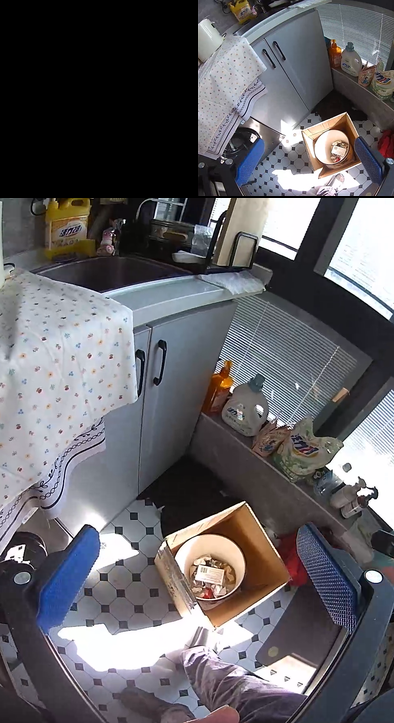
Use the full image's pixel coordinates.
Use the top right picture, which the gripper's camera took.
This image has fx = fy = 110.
Verify: the point at <274, 174> has smaller depth from the camera than the floral cloth at <222, 82>.

No

I need to know which of the black-and-white tiled floor at <279, 163> and the red cloth at <392, 145> is farther from the camera.

The black-and-white tiled floor is more distant.

does the round white bin at <324, 141> exceed 300 mm in distance from the camera

Yes

Does the point at <264, 135> fall at a range of less than 1400 mm from the camera?

Yes

